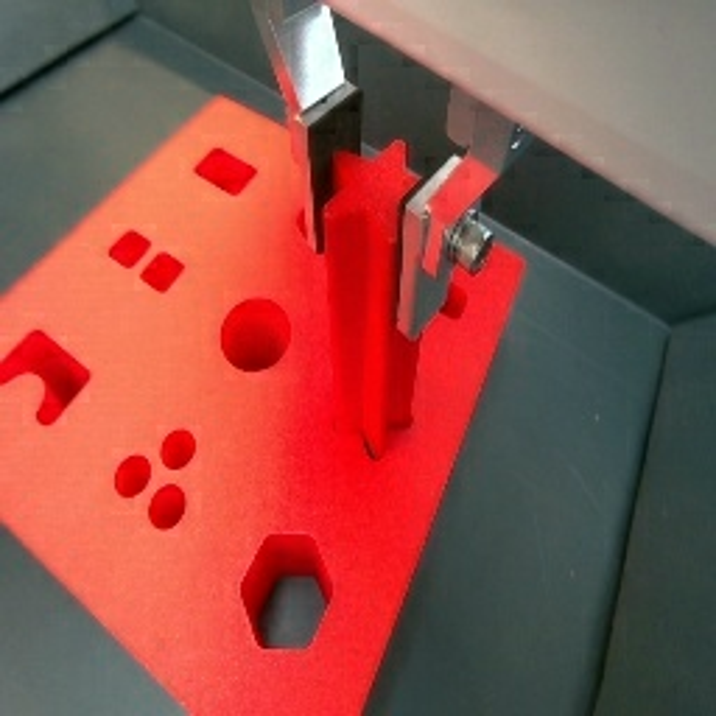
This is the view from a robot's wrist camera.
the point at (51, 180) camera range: 0.336 m
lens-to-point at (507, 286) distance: 0.241 m
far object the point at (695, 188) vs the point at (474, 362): the point at (474, 362)
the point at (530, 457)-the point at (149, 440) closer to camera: the point at (149, 440)
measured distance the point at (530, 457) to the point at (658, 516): 0.065 m
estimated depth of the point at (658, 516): 0.223 m
